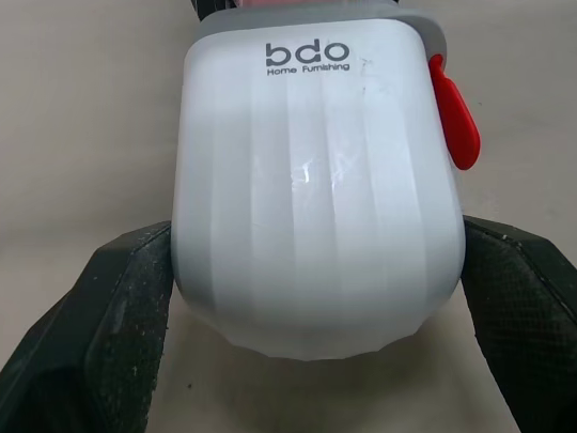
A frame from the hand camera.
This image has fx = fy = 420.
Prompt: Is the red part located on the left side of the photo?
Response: No, it is not.

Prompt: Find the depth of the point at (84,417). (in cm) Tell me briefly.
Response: The range from the camera to the point at (84,417) is 5.8 centimeters.

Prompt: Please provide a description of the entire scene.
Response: A white, ribbed object with rounded corners and the printed text "bdo Home Furnishing" is positioned between two black gripper fingers. A grey rim and a red tab are visible at its upper edge and right side. The background is a plain, pale surface.

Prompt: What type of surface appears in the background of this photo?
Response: The background is a plain, smooth surface of a beige-grey colour.

